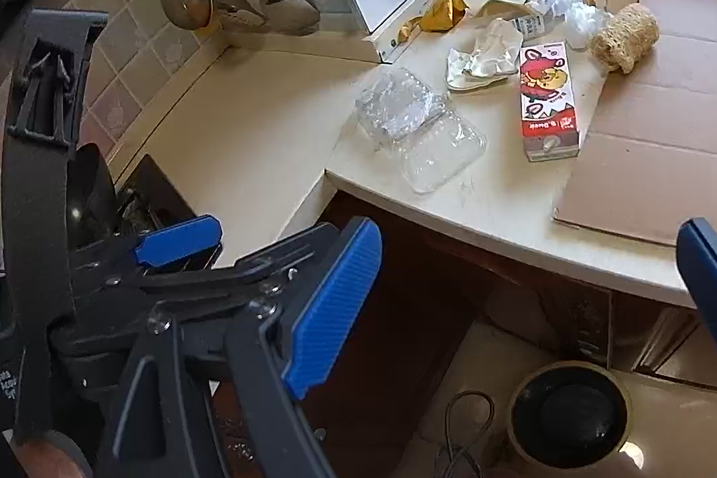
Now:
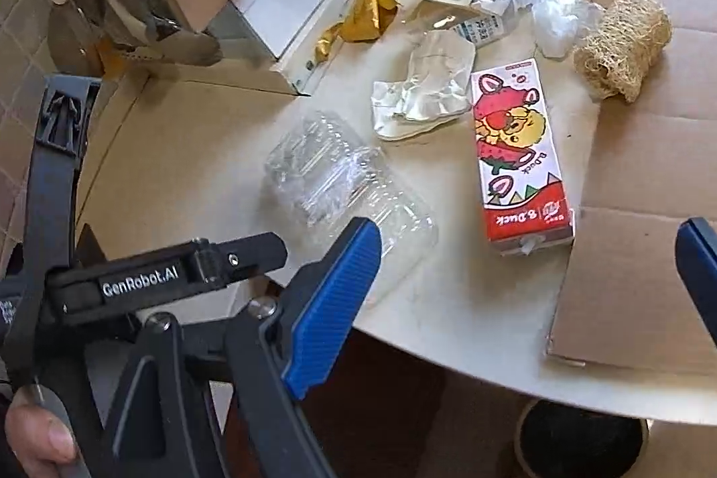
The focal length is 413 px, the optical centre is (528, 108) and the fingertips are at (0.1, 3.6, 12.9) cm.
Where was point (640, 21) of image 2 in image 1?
[636, 21]
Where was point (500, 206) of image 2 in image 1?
[533, 118]
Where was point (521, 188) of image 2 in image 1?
[547, 110]
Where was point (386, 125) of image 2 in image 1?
[455, 79]
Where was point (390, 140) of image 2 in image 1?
[456, 90]
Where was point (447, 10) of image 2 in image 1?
[505, 10]
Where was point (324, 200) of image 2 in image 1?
[403, 123]
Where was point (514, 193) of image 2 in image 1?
[542, 112]
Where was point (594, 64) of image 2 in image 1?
[602, 44]
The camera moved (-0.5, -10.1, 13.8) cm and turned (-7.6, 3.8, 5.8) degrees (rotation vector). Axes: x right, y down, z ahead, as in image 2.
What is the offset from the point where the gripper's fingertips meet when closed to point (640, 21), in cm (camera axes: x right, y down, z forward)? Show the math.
Match in image 1: (636, 21)
Lens distortion: small
Without the rotation = (636, 21) rotated by (7.6, -3.8, -5.8) degrees = (599, -46)
Disparity in y = -46 - 21 = -67 px
Pixels from centre = -46 - 108 = -154 px
Depth = (focal length × move down - pixels from centre × move ahead) / disparity = (413 × (-10.1) - (-154) × 13.8) / (-67) = (-4171.3 - (-2125.2)) / (-67) = -2046.1 / (-67) = 30.5 cm
Right of the camera ≈ 8.6 cm
Down from the camera ≈ -6.7 cm
From the fingertips = (right, down, depth) - fingertips = (8.6, -6.7, 30.5) - (0.1, 3.6, 12.9) = (8.5, -10.3, 17.6) cm
Would closing now pinch that exact spot? no
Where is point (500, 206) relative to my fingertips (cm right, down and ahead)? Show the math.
Match in image 1: (533, 118)
Lens distortion: small
Without the rotation = (533, 118) rotated by (7.6, -3.8, -5.8) degrees = (504, 64)
Disparity in y = 64 - 206 = -142 px
Pixels from centre = 64 - 108 = -44 px
Depth = (focal length × move down - pixels from centre × move ahead) / disparity = (413 × (-10.1) - (-44) × 13.8) / (-142) = (-4171.3 - (-607.2)) / (-142) = -3564.1 / (-142) = 25.1 cm
Right of the camera = (x - centre x) × depth / focal length = (500 - 528) × 25.1 / 413 = -1.7 cm
Down from the camera = (y - centre y) × depth / focal length = (206 - 108) × 25.1 / 413 = 6.0 cm
From the fingertips = (right, down, depth) - fingertips = (-1.7, 6.0, 25.1) - (0.1, 3.6, 12.9) = (-1.8, 2.4, 12.2) cm
Would closing now pinch that exact spot? no
